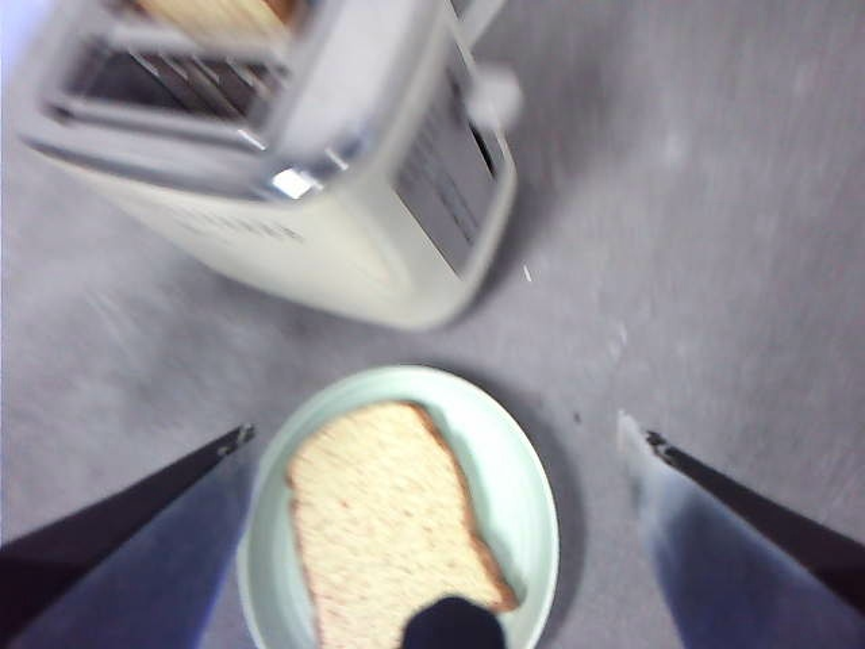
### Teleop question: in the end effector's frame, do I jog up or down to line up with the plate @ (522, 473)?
down

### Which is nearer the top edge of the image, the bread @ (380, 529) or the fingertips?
The fingertips

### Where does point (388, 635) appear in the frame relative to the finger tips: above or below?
Below

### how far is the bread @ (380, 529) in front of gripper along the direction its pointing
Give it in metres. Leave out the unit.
0.179

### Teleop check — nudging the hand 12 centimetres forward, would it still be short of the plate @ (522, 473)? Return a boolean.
True

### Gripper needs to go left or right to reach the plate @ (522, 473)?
right

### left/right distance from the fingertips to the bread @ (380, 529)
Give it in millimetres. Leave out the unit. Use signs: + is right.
-37

